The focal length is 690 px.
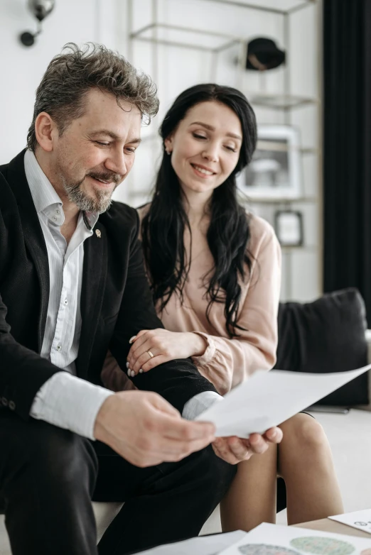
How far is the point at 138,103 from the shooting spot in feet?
4.67

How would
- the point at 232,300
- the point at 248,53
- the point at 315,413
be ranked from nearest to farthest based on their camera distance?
the point at 232,300 → the point at 315,413 → the point at 248,53

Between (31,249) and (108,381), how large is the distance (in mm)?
543

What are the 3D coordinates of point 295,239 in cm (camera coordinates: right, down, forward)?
(68, -24, 427)

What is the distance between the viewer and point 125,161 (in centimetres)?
143

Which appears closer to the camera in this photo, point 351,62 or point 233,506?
point 233,506

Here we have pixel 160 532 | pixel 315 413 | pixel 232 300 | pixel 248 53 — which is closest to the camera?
pixel 160 532

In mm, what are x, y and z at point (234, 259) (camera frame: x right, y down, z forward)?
(140, -51, 1955)

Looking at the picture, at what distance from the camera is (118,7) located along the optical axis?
373cm

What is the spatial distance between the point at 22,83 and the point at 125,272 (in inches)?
87.4

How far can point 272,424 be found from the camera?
1.18m

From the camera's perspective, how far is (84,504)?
1.05 meters

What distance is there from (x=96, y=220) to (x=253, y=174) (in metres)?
2.67

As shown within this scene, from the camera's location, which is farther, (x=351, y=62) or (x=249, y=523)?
(x=351, y=62)

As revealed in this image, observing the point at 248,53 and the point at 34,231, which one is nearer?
the point at 34,231

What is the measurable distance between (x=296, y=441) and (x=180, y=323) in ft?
1.88

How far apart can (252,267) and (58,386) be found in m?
0.99

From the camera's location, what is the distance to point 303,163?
4398 millimetres

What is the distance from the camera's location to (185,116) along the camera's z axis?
6.61ft

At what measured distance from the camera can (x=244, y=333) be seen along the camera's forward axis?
73.4 inches

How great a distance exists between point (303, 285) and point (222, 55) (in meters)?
1.51

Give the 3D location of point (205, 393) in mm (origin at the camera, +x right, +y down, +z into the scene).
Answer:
(40, 237, 1403)

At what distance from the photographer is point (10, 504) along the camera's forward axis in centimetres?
104
